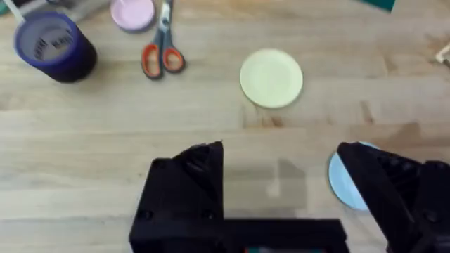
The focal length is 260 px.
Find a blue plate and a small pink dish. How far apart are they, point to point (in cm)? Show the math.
Blue plate: pixel (342, 184), depth: about 43.2 cm
Small pink dish: pixel (133, 13), depth: about 49.1 cm
Difference in the image plane: about 48.8 cm
Depth difference = 49.1 - 43.2 = 5.9 cm
Distance = sqrt(difference in the image plane^2 + depth difference^2) = sqrt(48.8^2 + 5.9^2) = 49.2 cm
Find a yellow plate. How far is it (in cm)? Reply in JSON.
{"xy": [271, 77], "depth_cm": 47.5}
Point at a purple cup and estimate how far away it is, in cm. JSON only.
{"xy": [53, 46], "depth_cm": 46.4}
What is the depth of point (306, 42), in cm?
49.8
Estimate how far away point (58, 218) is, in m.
0.413
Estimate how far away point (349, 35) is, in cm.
50.4
